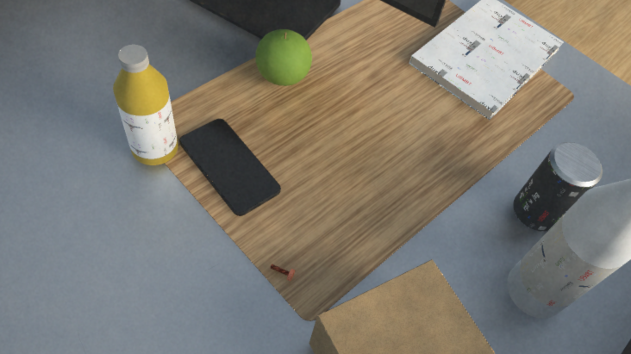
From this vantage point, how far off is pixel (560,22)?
Looks like 2058 mm.

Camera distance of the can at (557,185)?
I'd say 661 mm.

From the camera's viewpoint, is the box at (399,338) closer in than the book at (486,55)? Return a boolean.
True

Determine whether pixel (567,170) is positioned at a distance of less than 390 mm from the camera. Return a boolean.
False

